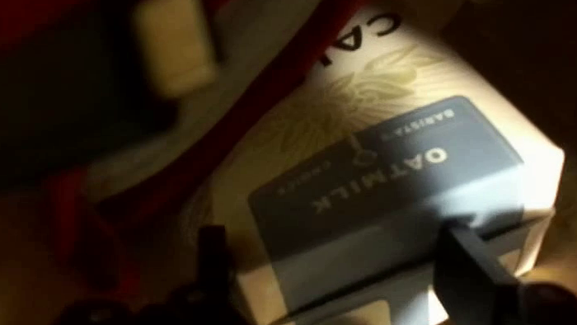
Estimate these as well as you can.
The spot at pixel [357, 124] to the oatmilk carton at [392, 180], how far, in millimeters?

They're about 25 mm apart.

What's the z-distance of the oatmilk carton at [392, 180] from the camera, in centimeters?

Maybe 17.9 cm.

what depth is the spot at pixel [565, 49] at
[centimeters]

Roughly 25.0 cm from the viewpoint.

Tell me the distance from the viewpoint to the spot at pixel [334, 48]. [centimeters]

Estimated at 22.0 cm.

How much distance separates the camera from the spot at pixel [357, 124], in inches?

The spot at pixel [357, 124] sits about 7.7 in away.

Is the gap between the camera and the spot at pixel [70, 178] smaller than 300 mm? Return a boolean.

true

